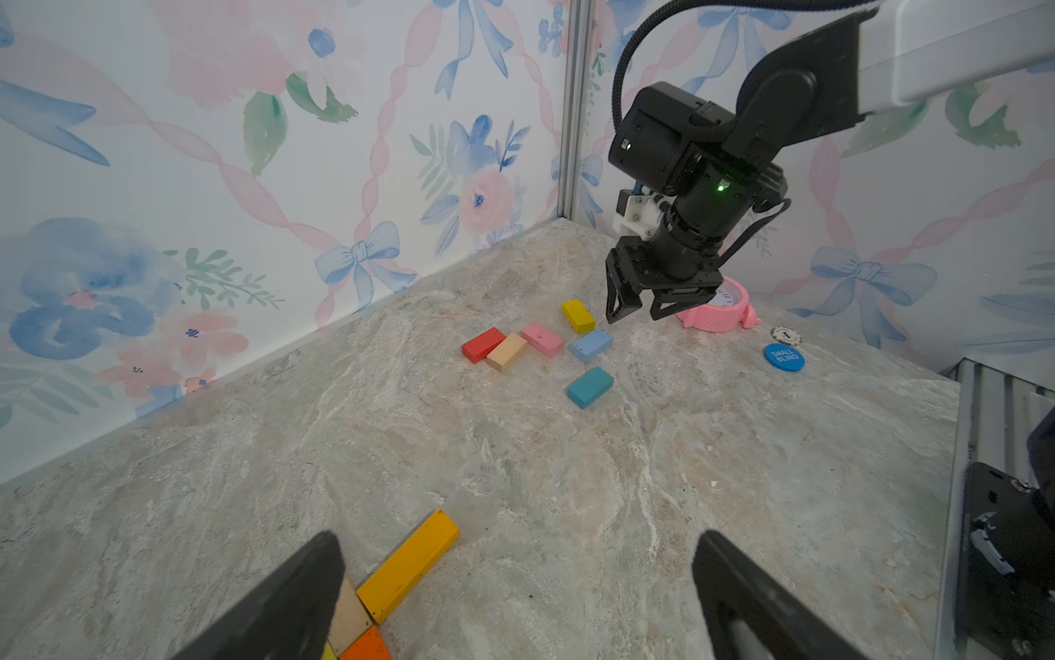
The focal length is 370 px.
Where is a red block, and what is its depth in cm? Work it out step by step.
Location: (474, 349)
Opposite edges: (467, 357), (497, 329)
Apparent size = sqrt((497 - 467)^2 + (357 - 329)^2) = 41 px
Physical size: about 6.1 cm
Depth = focal length * physical size / apparent size = 370 * 6.1 / 41 = 55.0 cm
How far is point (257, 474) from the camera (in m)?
0.398
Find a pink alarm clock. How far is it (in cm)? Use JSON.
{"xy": [727, 312], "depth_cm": 55.1}
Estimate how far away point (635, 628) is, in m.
0.303
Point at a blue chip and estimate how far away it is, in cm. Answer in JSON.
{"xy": [786, 358], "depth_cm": 52.4}
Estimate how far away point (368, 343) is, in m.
0.549
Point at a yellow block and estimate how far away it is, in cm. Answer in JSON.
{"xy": [419, 553], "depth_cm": 32.9}
